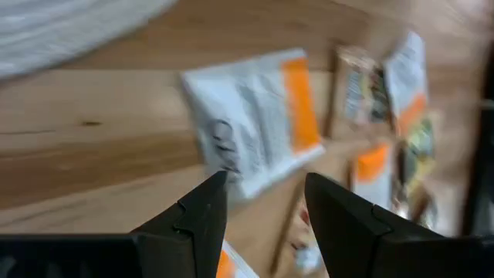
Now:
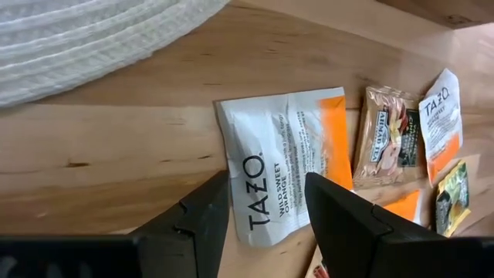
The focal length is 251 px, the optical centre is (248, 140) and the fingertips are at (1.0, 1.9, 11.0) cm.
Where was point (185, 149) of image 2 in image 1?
[167, 111]
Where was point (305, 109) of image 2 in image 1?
[267, 73]
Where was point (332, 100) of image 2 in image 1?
[294, 63]
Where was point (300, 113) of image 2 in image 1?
[263, 78]
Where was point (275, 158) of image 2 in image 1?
[242, 121]
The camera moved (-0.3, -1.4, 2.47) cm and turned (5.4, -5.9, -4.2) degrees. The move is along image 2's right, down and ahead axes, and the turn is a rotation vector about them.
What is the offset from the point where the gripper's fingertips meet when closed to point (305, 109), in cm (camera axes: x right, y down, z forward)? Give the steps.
Same point in image 1: (267, 73)
Lens distortion: small
With the camera's turn undone = (267, 73) rotated by (-5.4, 5.9, 4.2) degrees = (297, 100)
Disparity in y = 100 - 109 = -9 px, too small to triangulate
Estimated depth ≈ 11.1 cm
Right of the camera = (x - centre x) × depth / focal length = (305 - 248) × 11.1 / 251 = 2.5 cm
Down from the camera = (y - centre y) × depth / focal length = (109 - 140) × 11.1 / 251 = -1.4 cm
Offset = (right, down, depth) - fingertips = (2.5, -1.4, 11.1) - (1.0, 1.9, 11.0) = (1.5, -3.3, 0.1) cm
Would the fingertips close on that exact spot? no
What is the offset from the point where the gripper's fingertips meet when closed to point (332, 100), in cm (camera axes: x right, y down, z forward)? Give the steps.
Same point in image 1: (294, 63)
Lens distortion: small
With the camera's turn undone = (294, 63) rotated by (-5.4, 5.9, 4.2) degrees = (325, 91)
Disparity in y = 91 - 100 = -9 px, too small to triangulate
Estimated depth ≈ 12.0 cm
Right of the camera = (x - centre x) × depth / focal length = (332 - 248) × 12.0 / 251 = 4.0 cm
Down from the camera = (y - centre y) × depth / focal length = (100 - 140) × 12.0 / 251 = -1.9 cm
Offset = (right, down, depth) - fingertips = (4.0, -1.9, 12.0) - (1.0, 1.9, 11.0) = (3.0, -3.8, 1.0) cm
Would the fingertips close on that exact spot? no
